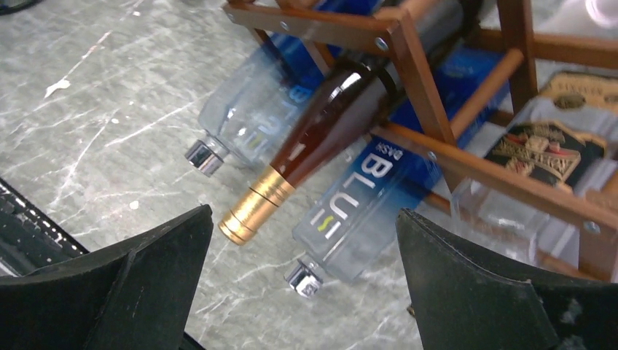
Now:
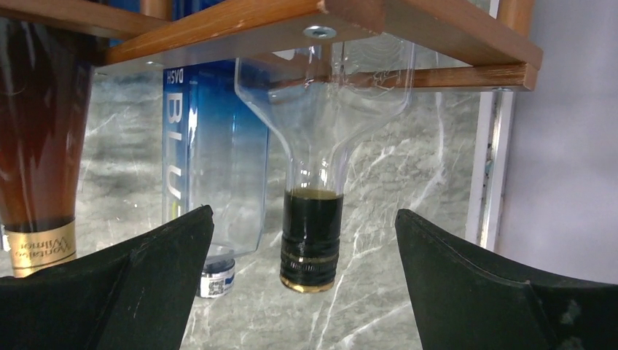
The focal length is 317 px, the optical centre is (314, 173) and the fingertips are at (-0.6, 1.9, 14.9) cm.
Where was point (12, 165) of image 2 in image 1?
[311, 140]
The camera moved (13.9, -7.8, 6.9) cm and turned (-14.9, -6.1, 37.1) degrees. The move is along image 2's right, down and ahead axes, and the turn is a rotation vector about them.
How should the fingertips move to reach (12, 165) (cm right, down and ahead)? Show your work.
Same point in image 1: (311, 140)
Lens distortion: small
With the camera's turn undone = (311, 140) rotated by (14.9, 6.1, -37.1) degrees = (296, 56)
Parallax in x = 296 - 12 = 284 px
Pixels from centre = 296 - 314 = -18 px
Depth = (focal length * move right - pixels from centre * move ahead) / parallax = (317 * 13.9 - (-18) * 6.9) / 284 = (4406.3 - (-124.2)) / 284 = 4530.5 / 284 = 16.0 cm
Right of the camera: about -15.4 cm
Down from the camera: about -0.4 cm
Offset = (right, down, depth) - fingertips = (-15.4, -0.4, 16.0) - (-0.6, 1.9, 14.9) = (-14.8, -2.3, 1.1) cm
Is that point where the fingertips would close? no
